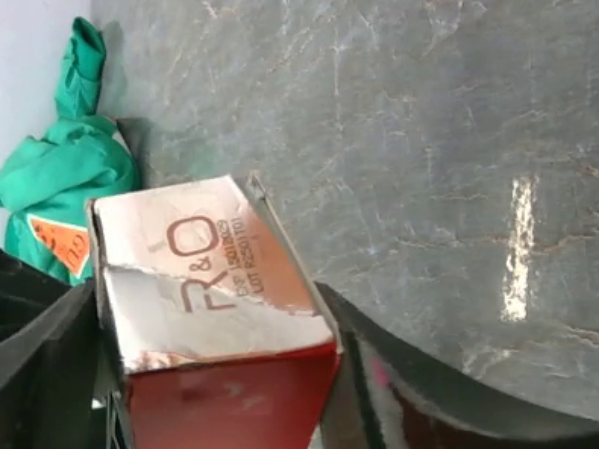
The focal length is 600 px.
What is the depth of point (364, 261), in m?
0.265
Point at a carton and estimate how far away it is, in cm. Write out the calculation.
Location: (220, 322)
Opposite edges: (125, 398), (339, 352)
Size in pixels = √((339 − 125)² + (398 − 352)²) = 219 px
True size ≈ 4.0 cm
Depth = focal length × true size / size in pixels = 600 × 4.0 / 219 = 11.0 cm
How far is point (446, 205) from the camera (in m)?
0.220
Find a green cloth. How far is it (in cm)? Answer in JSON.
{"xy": [79, 163], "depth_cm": 53.1}
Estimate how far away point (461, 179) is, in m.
0.213
